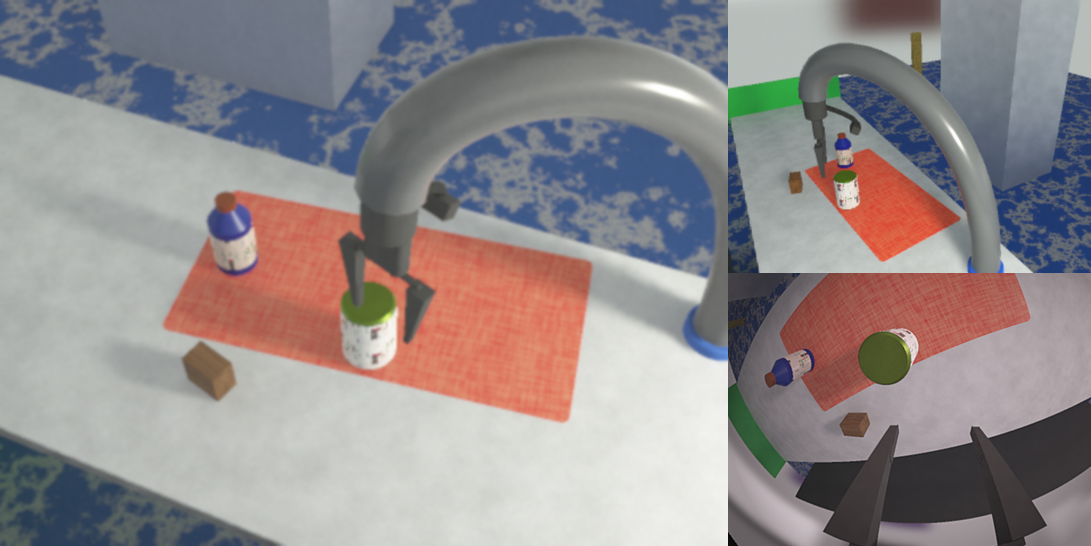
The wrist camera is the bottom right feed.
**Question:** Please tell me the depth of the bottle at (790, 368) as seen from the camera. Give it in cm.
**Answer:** 23.6

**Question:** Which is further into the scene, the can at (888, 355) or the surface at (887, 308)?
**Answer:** surface at (887, 308)

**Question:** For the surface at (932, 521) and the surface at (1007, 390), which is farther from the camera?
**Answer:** surface at (932, 521)

